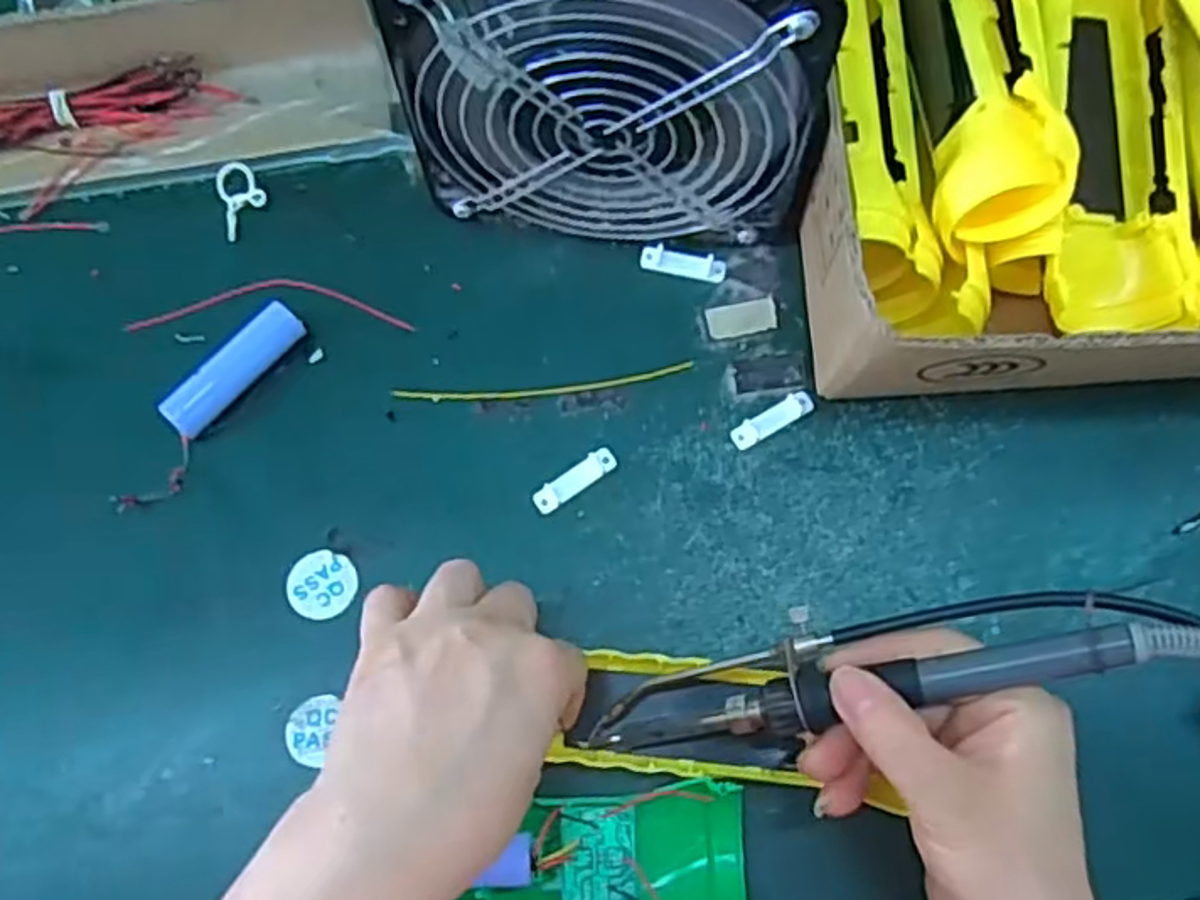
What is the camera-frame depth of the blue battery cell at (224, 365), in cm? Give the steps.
Edges: (170, 427), (295, 313)
True size across the view ≈ 7.0 cm
Size in the image = √((295 − 170)² + (427 − 313)²) = 169 px
Focal length ≈ 970 px
Depth = focal length × true size ÷ size in the image = 970 × 7.0 ÷ 169 = 40.2 cm
